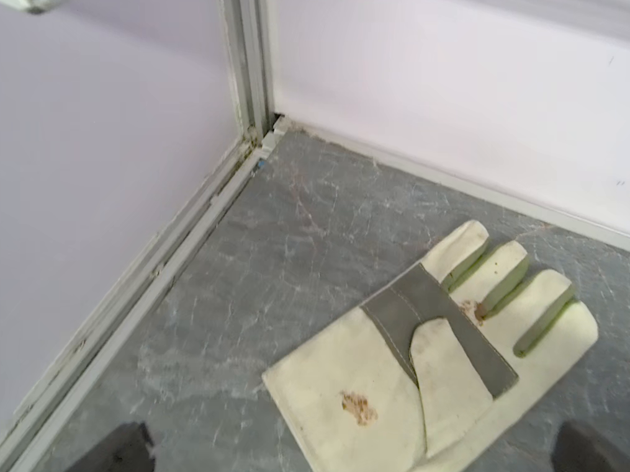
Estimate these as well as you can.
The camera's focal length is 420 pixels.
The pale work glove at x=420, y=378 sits 24.4 cm from the gripper's fingertips.
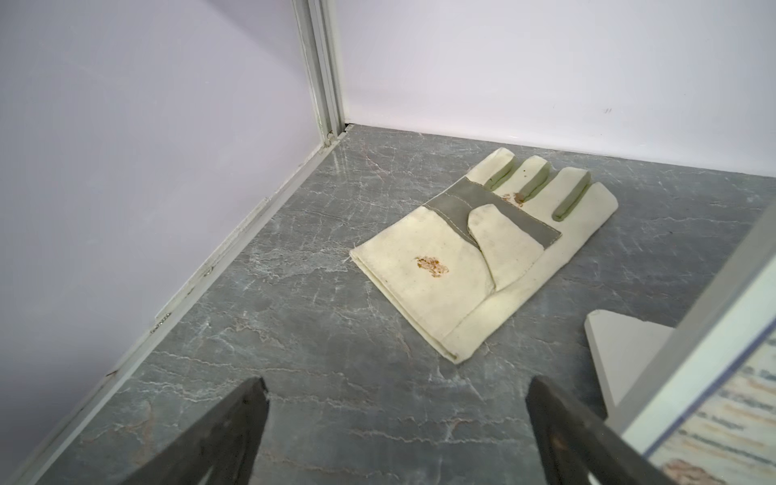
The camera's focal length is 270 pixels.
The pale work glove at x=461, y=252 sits 17.1 cm from the gripper's fingertips.
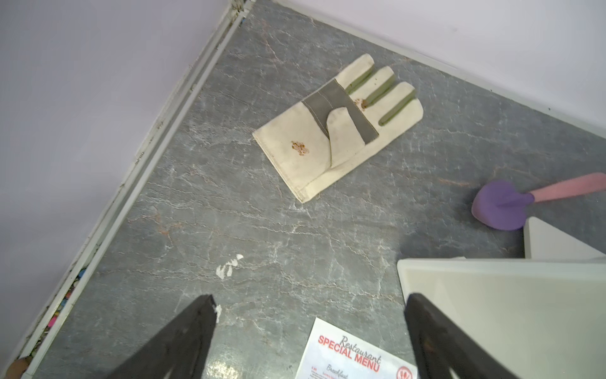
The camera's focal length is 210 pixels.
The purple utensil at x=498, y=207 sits 36.6 cm from the gripper's fingertips.
